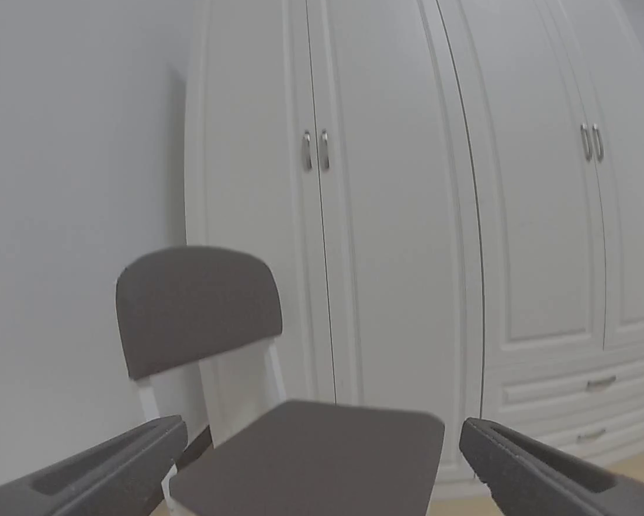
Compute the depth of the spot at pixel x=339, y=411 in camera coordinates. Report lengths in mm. 598 mm, roughly.
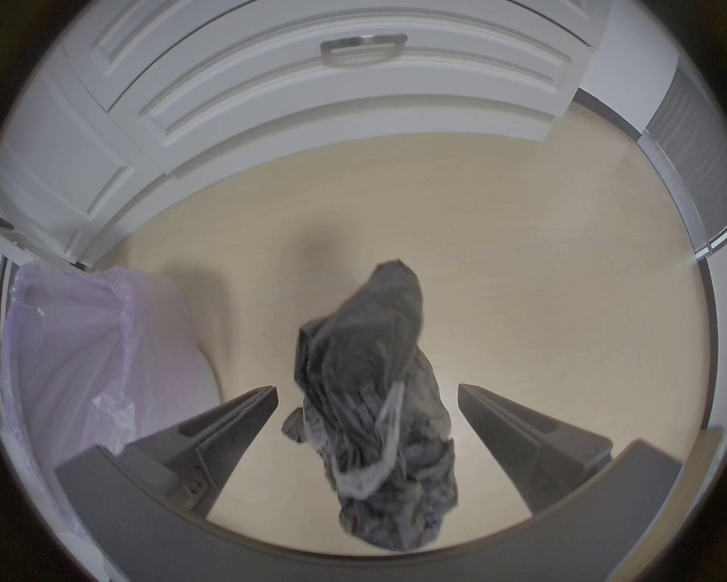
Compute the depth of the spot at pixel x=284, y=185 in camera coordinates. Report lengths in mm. 279 mm, roughly.
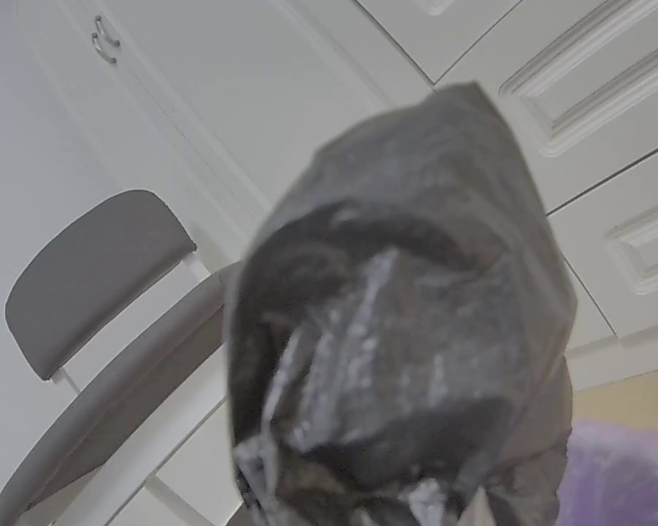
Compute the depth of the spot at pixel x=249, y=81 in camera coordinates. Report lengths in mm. 540 mm, roughly.
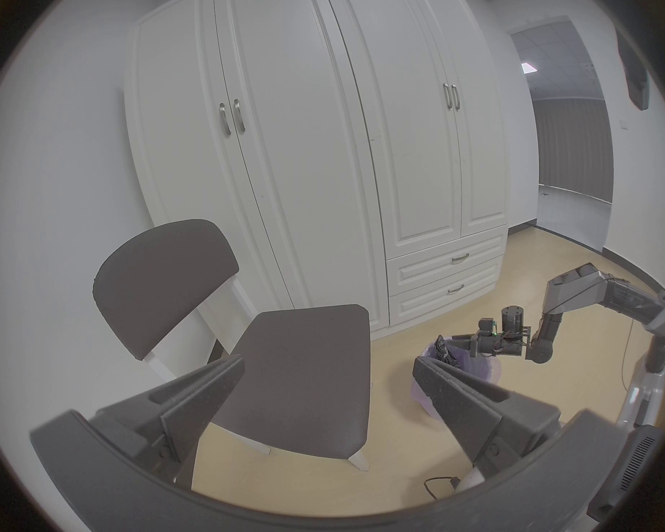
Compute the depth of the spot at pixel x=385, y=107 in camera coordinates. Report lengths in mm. 497 mm, roughly.
